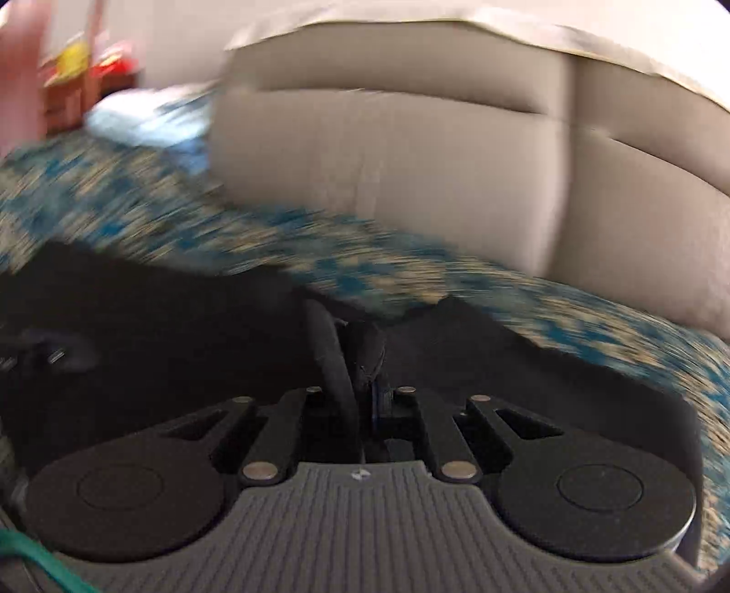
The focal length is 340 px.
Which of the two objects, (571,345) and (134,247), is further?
(134,247)

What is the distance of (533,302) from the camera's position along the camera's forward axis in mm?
328

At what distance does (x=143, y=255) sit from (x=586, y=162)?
64.0 cm

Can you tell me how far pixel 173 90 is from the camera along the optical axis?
697 millimetres

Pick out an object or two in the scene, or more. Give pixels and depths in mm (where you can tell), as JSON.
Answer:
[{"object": "pants", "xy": [360, 351]}, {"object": "flat cloth", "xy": [159, 329], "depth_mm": 228}]

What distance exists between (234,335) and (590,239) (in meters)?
0.49

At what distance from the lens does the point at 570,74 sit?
0.41m

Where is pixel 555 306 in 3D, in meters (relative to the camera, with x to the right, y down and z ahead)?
(0.210, 0.019, 0.323)

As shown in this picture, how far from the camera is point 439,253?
0.45 m

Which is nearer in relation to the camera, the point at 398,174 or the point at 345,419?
the point at 345,419

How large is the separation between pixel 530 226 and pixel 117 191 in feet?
2.15

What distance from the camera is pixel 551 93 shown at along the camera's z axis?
428mm

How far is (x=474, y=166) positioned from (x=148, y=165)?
559mm

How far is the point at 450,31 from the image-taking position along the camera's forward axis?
436 millimetres

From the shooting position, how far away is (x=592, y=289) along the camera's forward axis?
0.43 m

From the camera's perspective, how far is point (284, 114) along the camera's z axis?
0.54m

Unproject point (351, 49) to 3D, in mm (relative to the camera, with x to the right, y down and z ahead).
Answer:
(-17, -424, 496)

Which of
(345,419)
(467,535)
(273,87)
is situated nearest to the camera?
(467,535)
